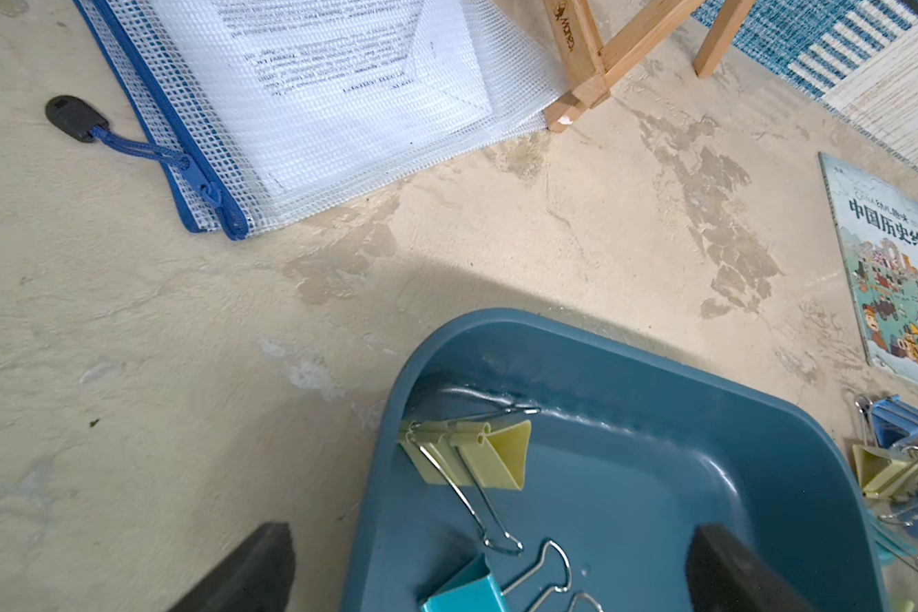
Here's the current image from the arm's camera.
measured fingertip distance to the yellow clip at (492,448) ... 0.072 meters
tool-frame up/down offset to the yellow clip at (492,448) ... 0.037 meters down
